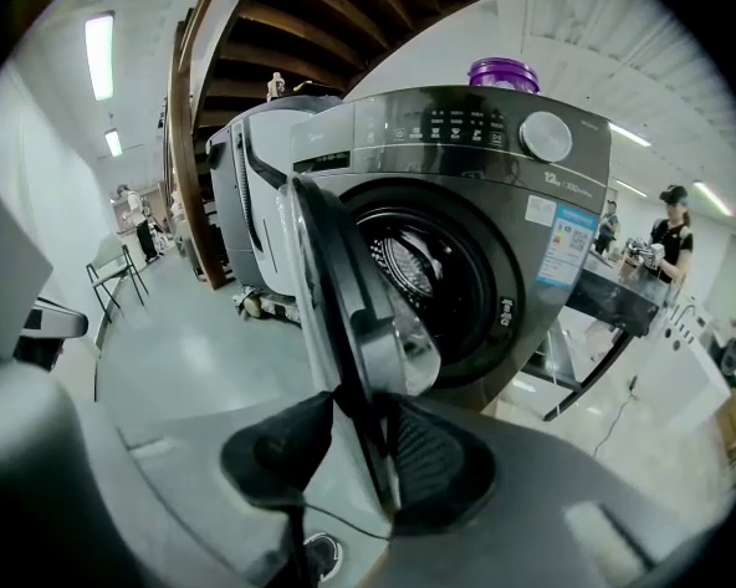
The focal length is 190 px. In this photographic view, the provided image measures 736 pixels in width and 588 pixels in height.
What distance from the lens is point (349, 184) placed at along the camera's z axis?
0.32 meters

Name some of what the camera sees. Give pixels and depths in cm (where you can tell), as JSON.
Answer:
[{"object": "dark grey washing machine", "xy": [507, 197], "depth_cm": 20.1}, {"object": "purple bottle", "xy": [502, 73]}]

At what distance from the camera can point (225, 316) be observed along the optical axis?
1.10m

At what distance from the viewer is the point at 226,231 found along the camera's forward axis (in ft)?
2.65

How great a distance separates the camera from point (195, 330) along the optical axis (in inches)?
38.07

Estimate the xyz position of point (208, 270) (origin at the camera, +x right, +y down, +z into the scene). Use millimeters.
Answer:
(-1342, -214, 1291)

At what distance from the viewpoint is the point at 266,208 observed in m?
0.65

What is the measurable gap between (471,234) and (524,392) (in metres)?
0.77

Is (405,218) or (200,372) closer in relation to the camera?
(405,218)

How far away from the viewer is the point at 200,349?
2.734 ft

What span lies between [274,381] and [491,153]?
970mm

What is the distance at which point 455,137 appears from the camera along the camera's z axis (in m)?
0.20

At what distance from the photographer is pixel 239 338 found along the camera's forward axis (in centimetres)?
93.4

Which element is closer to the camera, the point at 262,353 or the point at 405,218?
the point at 405,218

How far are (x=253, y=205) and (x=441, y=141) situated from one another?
74.0cm

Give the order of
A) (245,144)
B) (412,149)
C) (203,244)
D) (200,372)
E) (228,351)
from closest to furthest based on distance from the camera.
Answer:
(412,149), (245,144), (200,372), (228,351), (203,244)

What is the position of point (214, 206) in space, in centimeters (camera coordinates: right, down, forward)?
(-139.8, -82.0, 135.4)

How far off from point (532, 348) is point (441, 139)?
35.8cm
